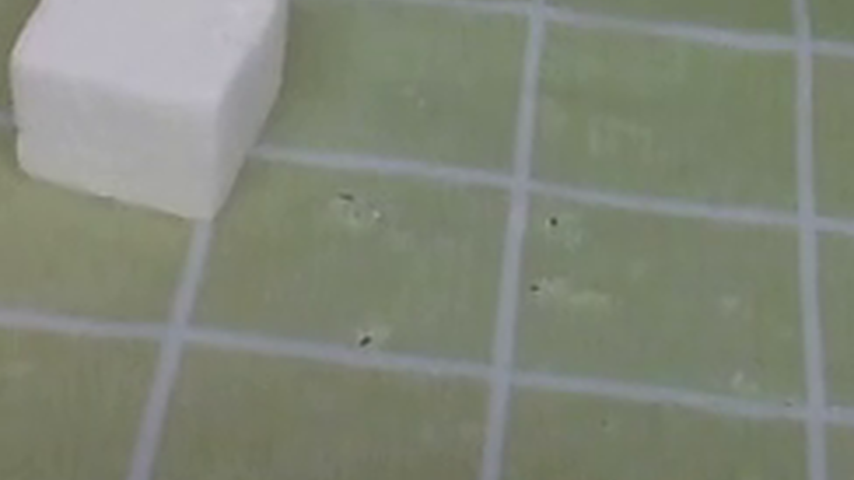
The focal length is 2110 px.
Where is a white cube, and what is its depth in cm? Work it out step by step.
Pixel: (148, 71)
Endpoints: (18, 37), (276, 101)
Span in pixels = √((276 − 18)² + (101 − 37)²) = 266 px
True span ≈ 4.3 cm
Distance from the camera = focal length × true span ÷ span in pixels = 2110 × 4.3 ÷ 266 = 34.1 cm
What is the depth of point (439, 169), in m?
0.348
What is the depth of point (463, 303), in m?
0.327
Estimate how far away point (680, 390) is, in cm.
32.0
